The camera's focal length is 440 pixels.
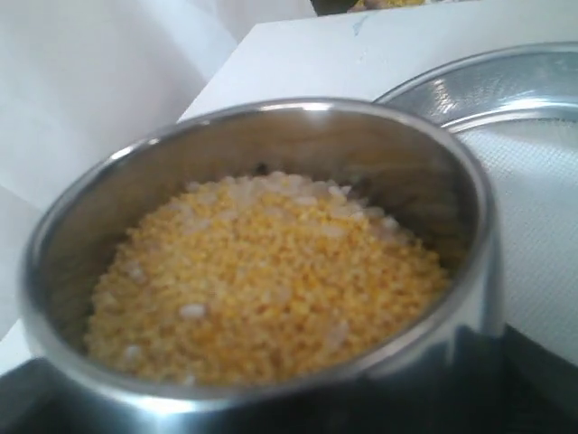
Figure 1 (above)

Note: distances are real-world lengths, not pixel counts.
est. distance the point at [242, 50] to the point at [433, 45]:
25.1 centimeters
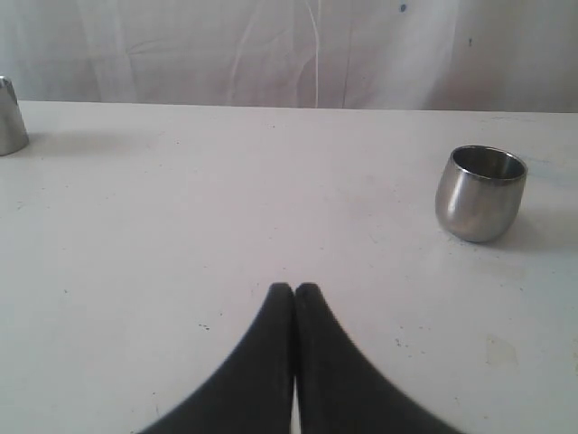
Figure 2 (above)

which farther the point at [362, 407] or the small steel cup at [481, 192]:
The small steel cup at [481, 192]
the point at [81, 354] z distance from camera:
30.4 centimeters
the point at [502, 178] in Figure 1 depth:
25.8 centimeters
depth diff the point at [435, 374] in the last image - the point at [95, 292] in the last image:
-5.6 centimeters
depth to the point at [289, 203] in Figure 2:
48.0 centimeters
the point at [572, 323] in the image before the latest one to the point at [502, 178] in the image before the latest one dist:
9.0 centimeters
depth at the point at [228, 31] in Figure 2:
73.1 centimeters
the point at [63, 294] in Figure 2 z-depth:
35.3 centimeters
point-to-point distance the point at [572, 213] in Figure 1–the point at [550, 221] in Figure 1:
1.0 centimeters
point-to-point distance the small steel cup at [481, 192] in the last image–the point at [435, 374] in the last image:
17.2 centimeters
